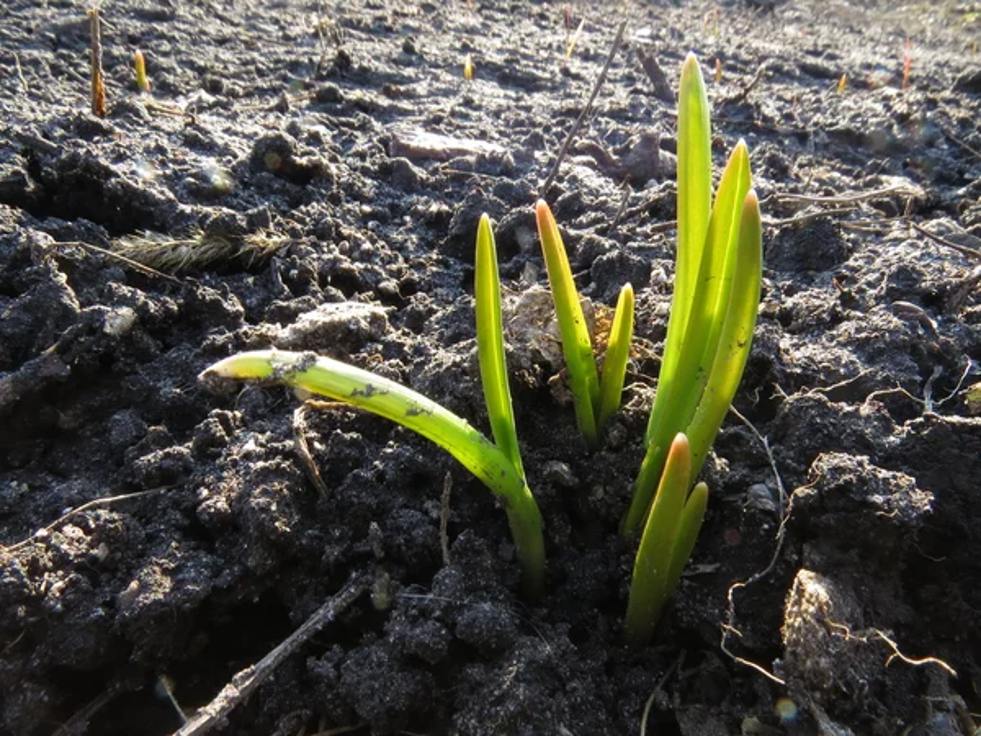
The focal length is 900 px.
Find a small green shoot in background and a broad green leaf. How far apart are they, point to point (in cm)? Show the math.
Small green shoot in background: at (581, 341), depth ≈ 15.1 cm
Broad green leaf: at (689, 215), depth ≈ 13.7 cm
Gap in the image plane ≈ 2.4 cm
Depth gap = 15.1 - 13.7 = 1.4 cm
Straight-line distance = √(gap in the image plane² + depth gap²) = √(2.4² + 1.4²) = 2.8 cm
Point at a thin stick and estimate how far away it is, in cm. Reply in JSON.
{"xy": [772, 560], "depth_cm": 13.9}
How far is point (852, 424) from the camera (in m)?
0.153
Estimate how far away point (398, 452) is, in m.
0.158
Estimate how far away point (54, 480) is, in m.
0.159
